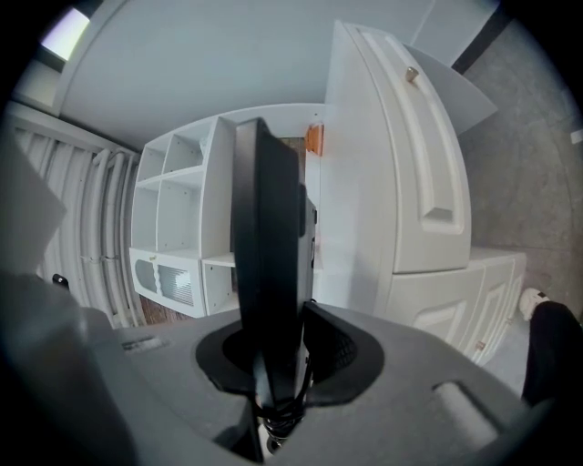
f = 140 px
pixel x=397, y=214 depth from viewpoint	4.7 in
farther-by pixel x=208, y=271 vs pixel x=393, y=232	16.7 in
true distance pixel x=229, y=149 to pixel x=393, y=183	32.7 in
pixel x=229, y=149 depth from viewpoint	26.0 in
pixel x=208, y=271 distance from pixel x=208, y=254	3.2 in
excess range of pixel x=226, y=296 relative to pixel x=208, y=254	4.6 in
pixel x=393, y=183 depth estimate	4.7 in
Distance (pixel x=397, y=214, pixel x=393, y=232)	0.8 in
